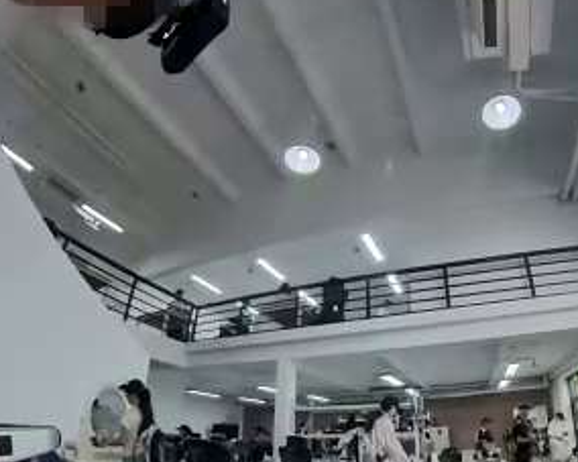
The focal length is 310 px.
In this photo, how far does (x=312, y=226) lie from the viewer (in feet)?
20.579

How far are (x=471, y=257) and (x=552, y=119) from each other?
276.2cm

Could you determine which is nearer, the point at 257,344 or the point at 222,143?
the point at 257,344

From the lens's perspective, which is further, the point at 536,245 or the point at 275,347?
the point at 275,347

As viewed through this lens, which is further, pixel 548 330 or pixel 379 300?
pixel 379 300

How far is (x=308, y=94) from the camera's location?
546.1cm

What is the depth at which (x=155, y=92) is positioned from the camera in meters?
5.854

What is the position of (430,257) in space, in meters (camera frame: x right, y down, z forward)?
(2.202, 0.348, 4.573)

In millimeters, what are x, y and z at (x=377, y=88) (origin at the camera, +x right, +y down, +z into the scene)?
(1279, -2366, 4954)

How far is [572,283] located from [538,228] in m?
1.084

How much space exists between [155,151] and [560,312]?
7.811 meters

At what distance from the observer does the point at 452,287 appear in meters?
4.034

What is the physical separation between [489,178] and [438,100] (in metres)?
1.548

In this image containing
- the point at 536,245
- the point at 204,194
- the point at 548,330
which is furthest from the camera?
the point at 204,194

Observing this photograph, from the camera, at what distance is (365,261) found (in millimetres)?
7513

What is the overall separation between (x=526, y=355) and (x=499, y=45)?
15.705 feet

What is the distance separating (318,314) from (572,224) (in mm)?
4519

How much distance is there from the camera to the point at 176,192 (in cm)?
778.9

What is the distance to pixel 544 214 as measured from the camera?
388.3 cm

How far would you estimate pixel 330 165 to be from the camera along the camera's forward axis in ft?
21.532

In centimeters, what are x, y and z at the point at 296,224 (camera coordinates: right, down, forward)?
(13.9, -12.6, 653.0)

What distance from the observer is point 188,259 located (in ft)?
26.182

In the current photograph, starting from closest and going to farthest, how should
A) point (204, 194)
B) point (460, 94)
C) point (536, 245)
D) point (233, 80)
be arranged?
1. point (536, 245)
2. point (460, 94)
3. point (233, 80)
4. point (204, 194)
